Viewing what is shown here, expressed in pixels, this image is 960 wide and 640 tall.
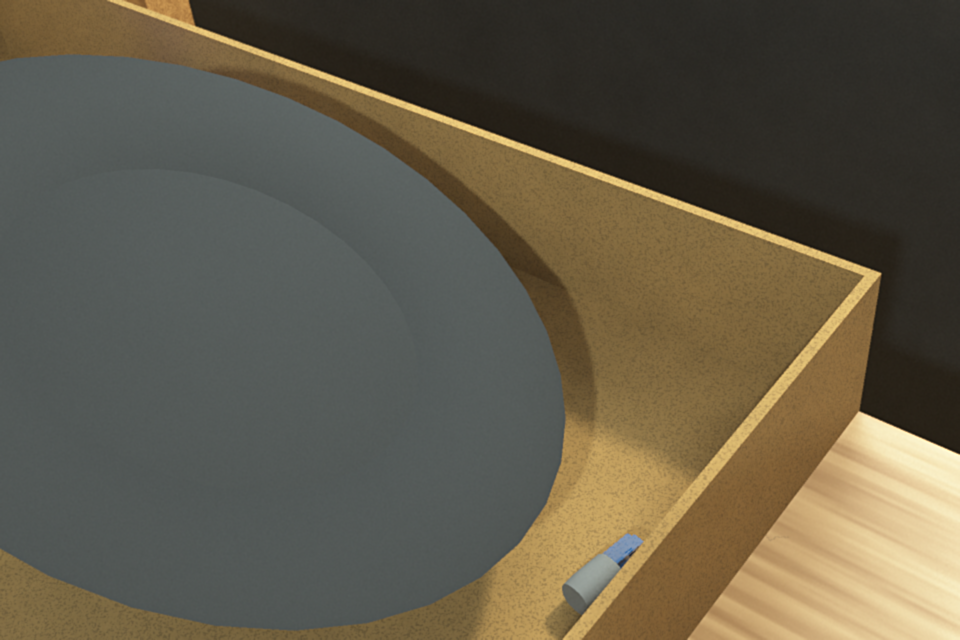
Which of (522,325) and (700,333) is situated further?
(700,333)

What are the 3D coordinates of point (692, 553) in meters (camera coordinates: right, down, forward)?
(0.071, 0.078, 0.423)

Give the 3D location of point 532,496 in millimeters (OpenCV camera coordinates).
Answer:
(18, 62, 440)

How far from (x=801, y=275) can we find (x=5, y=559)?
33.8 centimetres

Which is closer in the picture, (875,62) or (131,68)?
(131,68)

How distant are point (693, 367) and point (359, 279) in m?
0.16

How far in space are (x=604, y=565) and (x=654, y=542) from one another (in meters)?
0.07

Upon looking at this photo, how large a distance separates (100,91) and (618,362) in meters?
0.25

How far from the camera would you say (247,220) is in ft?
1.62

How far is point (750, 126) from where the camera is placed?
0.91m

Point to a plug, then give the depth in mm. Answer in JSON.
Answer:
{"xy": [598, 573], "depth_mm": 458}

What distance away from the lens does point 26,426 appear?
37.6 centimetres

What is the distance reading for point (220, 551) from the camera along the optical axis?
371mm

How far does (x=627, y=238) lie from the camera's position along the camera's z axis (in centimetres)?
55.3

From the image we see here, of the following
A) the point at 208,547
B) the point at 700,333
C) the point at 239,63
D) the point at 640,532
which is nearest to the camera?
the point at 208,547

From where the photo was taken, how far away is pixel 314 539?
0.39 metres

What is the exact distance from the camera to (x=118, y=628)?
475 mm

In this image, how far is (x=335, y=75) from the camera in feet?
3.90
